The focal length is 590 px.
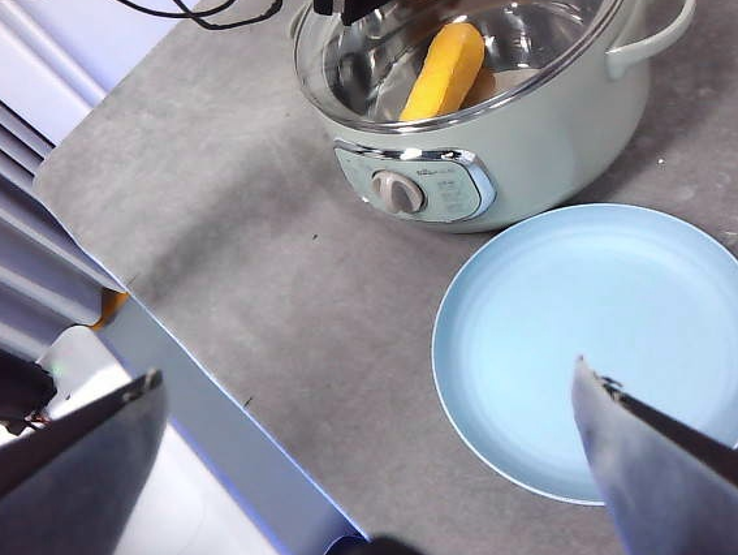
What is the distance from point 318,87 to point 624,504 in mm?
390

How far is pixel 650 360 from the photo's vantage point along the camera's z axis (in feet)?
1.202

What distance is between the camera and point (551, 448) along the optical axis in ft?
1.190

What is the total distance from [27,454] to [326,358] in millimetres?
380

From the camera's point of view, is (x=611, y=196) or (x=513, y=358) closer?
(x=513, y=358)

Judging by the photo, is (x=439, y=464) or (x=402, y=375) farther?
(x=402, y=375)

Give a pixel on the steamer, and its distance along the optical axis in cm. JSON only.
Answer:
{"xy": [521, 132], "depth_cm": 36.4}

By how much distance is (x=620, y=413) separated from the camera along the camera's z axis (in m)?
0.111

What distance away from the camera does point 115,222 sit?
26.43 inches

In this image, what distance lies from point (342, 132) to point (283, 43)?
1.247 ft

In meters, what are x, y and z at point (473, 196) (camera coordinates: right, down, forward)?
(0.070, -0.055, 0.394)

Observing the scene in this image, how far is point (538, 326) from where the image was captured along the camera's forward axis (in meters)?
0.406

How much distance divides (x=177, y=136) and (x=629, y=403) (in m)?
0.687

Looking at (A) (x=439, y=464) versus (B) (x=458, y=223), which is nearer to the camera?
(A) (x=439, y=464)

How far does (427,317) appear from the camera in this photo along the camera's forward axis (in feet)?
1.476

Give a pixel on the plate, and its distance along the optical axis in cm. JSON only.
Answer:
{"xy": [600, 340], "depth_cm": 38.4}

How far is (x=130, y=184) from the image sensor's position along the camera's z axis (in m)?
0.698

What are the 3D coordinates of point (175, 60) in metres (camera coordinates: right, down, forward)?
(-0.265, -0.297, 0.808)

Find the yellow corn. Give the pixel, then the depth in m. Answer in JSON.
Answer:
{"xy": [441, 73], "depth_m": 0.460}

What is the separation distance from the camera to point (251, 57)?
0.735 meters
